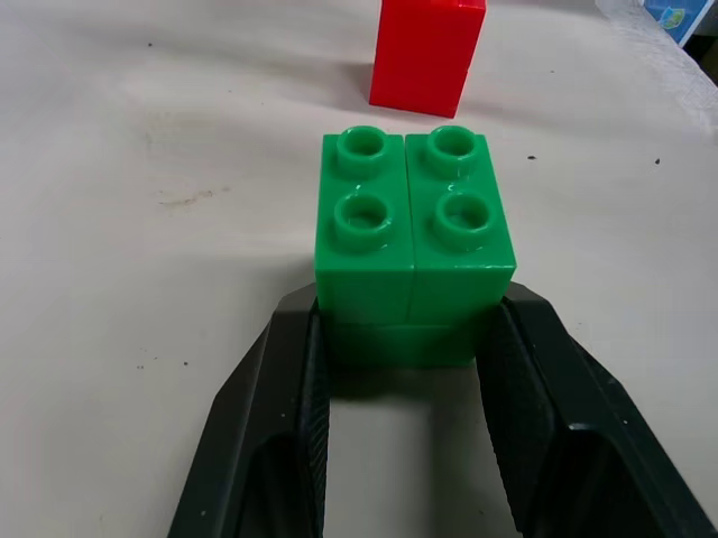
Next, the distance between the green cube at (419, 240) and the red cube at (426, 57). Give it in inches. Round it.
Roughly 4 inches.
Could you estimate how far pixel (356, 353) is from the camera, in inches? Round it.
Somewhere near 4 inches.
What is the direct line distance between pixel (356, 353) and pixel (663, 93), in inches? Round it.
About 7 inches apart.
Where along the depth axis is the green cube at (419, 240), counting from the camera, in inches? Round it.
Around 3 inches.
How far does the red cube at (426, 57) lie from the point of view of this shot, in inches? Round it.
Estimated at 6 inches.
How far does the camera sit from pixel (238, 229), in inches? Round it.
Its depth is about 5 inches.
